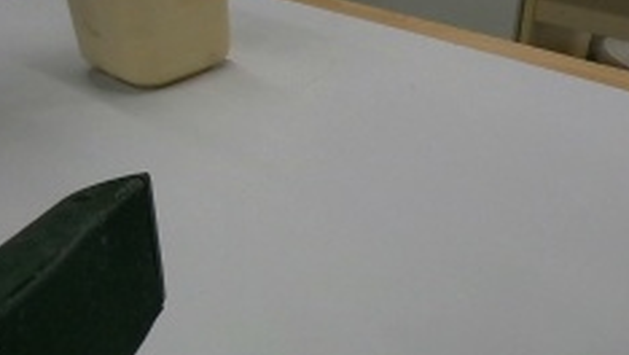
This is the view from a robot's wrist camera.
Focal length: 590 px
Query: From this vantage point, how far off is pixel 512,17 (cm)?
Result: 147.0cm
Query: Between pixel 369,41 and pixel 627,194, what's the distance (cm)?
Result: 24.9cm
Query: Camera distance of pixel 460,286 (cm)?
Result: 22.4cm
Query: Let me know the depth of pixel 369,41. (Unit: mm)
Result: 462mm
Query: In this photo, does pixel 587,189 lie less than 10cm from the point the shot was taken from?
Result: no
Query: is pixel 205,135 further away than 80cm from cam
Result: no
